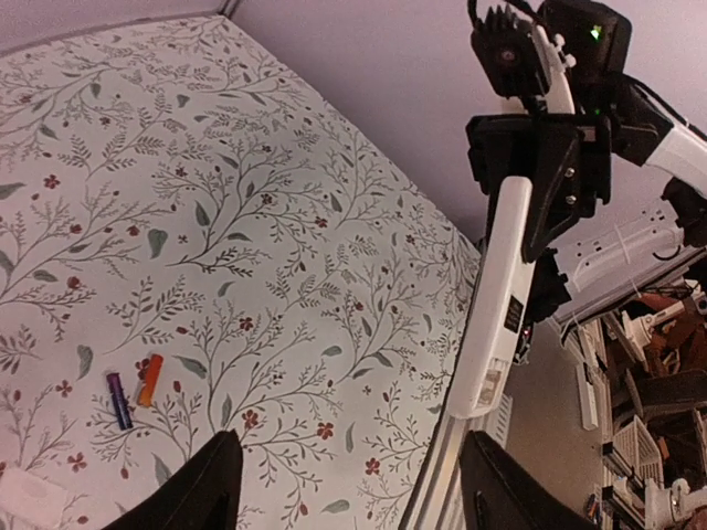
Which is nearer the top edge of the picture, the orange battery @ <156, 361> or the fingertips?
The orange battery @ <156, 361>.
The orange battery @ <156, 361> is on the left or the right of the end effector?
Left.
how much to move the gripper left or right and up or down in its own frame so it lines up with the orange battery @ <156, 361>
15.2 centimeters to the left and 9.5 centimeters down.
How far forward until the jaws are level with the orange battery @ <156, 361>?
Roughly 14.1 centimeters.
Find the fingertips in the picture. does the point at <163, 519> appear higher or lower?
Lower.
